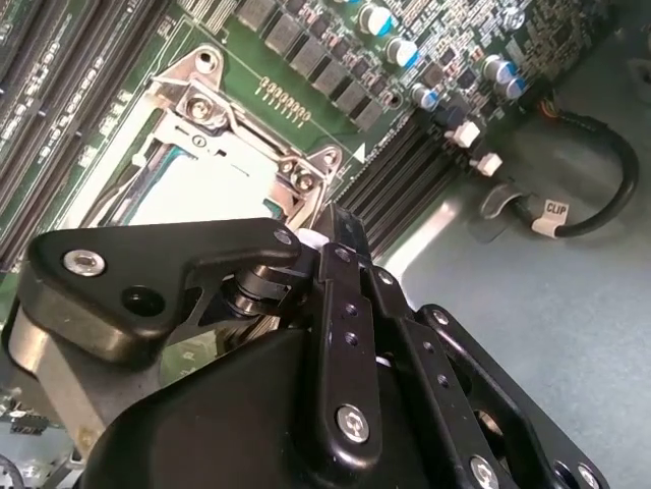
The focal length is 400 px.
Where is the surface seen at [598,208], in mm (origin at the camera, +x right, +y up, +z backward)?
(97, 13, -141)

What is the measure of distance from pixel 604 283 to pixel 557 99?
0.076 meters

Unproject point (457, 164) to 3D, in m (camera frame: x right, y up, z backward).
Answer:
(0.053, 0.032, -0.161)

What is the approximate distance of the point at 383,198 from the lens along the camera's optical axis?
0.177 metres

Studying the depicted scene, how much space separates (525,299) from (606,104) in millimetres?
81

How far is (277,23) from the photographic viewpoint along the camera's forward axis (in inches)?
4.64

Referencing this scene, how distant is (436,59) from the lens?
0.482 feet

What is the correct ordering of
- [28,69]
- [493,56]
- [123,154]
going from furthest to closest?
[493,56] > [123,154] > [28,69]

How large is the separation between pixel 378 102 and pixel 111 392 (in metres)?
0.126

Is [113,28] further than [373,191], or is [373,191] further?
[373,191]

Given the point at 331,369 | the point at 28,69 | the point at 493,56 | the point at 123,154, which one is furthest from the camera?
the point at 493,56

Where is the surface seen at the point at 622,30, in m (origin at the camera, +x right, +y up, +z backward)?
(0.118, 0.085, -0.158)

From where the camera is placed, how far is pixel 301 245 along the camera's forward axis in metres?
0.120

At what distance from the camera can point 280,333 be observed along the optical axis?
8.4cm

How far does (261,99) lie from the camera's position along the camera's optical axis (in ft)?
0.447

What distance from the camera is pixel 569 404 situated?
0.127m

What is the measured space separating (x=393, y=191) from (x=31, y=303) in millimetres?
140

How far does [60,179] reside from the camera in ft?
0.428

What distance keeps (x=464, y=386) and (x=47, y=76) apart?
5.59 inches

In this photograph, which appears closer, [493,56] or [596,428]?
[596,428]

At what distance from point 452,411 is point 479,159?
0.113 metres

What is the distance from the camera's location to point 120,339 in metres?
0.063

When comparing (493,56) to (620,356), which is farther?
(493,56)
